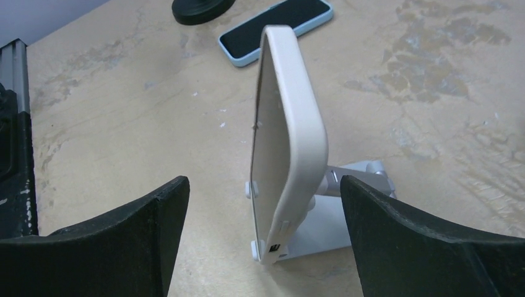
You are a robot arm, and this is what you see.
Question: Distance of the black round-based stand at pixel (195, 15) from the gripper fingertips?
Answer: 37.2 cm

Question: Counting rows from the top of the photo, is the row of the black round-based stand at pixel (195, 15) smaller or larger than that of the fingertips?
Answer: smaller

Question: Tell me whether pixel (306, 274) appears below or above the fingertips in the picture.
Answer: below

